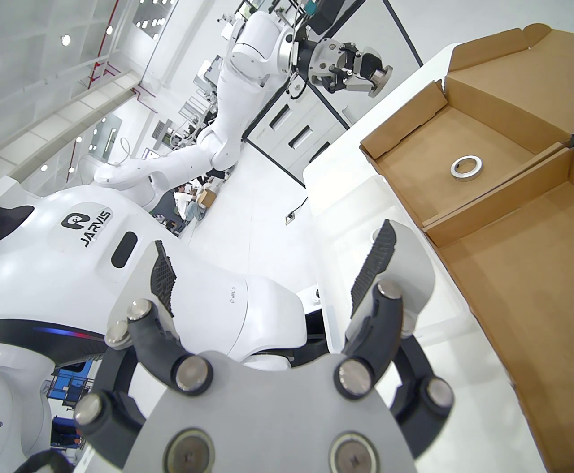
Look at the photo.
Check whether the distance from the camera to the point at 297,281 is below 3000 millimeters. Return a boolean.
True
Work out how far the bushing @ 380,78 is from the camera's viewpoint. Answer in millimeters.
357 millimeters from the camera.
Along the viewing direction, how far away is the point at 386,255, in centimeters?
About 8.5 centimeters from the camera.
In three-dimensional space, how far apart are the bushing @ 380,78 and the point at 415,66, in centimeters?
Best guess: 72.8 centimeters.
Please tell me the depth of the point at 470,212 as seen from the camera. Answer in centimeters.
30.9 centimeters from the camera.
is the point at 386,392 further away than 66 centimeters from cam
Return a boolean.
False
